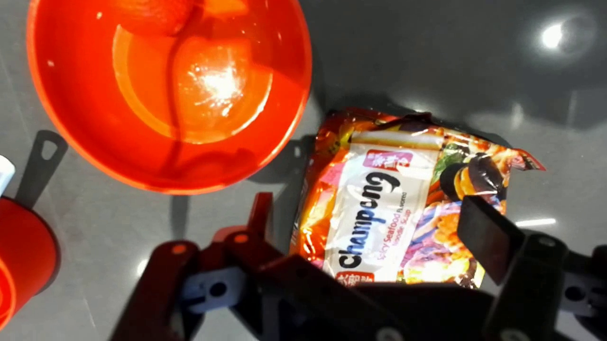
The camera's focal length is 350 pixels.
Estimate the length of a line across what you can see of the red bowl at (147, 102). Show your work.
Actual span ≈ 13.8 cm
Opposite edges: (39, 97), (307, 97)
Span in pixels = 307 - 39 = 268 px
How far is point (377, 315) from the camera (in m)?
0.07
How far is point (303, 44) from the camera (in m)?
0.17
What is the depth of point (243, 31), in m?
0.22
